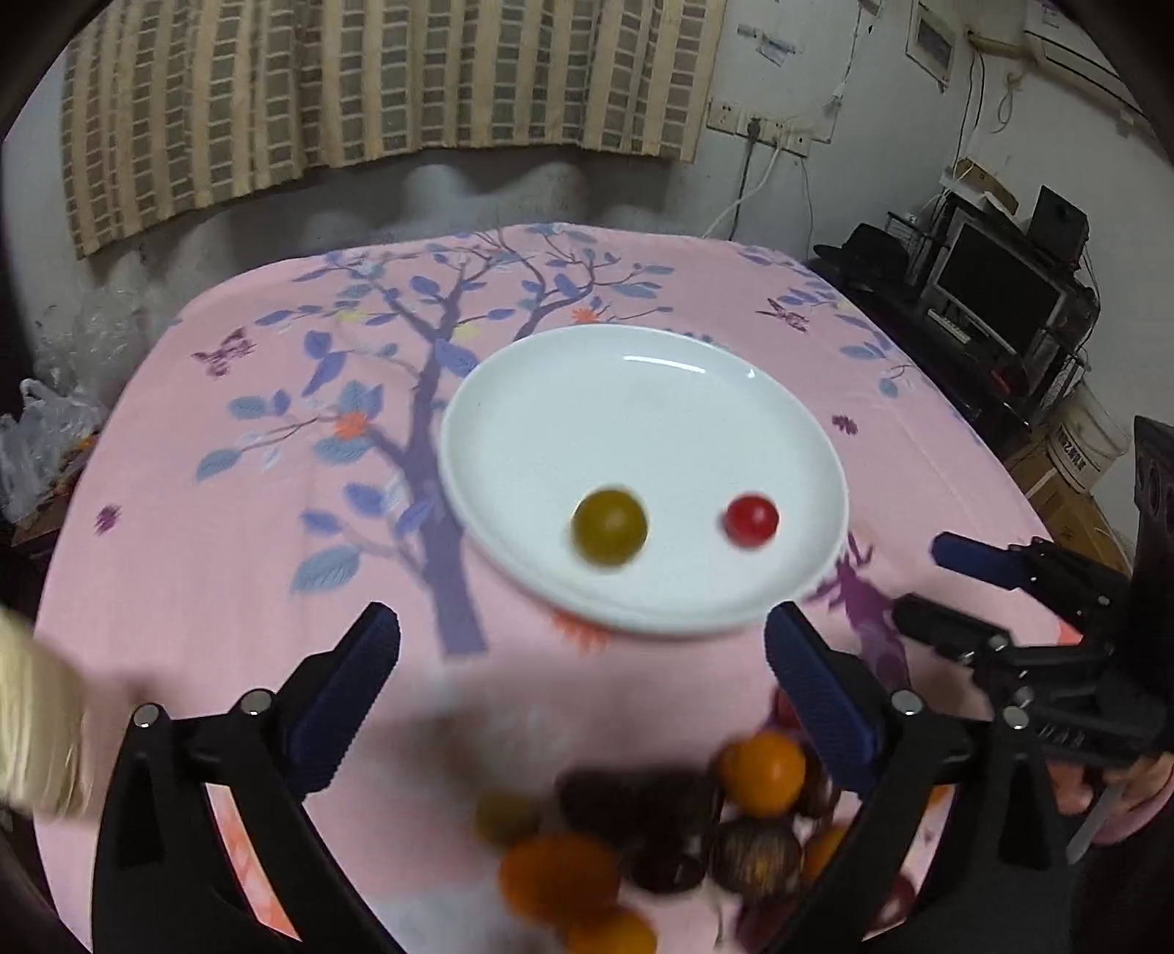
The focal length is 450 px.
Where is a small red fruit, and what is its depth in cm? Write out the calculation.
Pixel: (750, 519)
Opposite edges: (737, 545), (765, 496)
Size in the image = √((765 - 737)² + (545 - 496)²) = 56 px
Actual size ≈ 3.1 cm
Depth = focal length × actual size / size in the image = 450 × 3.1 / 56 = 24.9 cm
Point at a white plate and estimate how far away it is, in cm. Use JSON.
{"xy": [661, 412], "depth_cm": 32.4}
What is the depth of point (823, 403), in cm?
36.7
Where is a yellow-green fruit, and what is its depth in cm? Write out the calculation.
Pixel: (610, 527)
Opposite edges: (609, 489), (609, 567)
Size in the image = 567 - 489 = 78 px
Actual size ≈ 3.9 cm
Depth = focal length × actual size / size in the image = 450 × 3.9 / 78 = 22.5 cm
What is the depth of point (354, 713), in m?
0.08
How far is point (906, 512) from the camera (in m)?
0.29
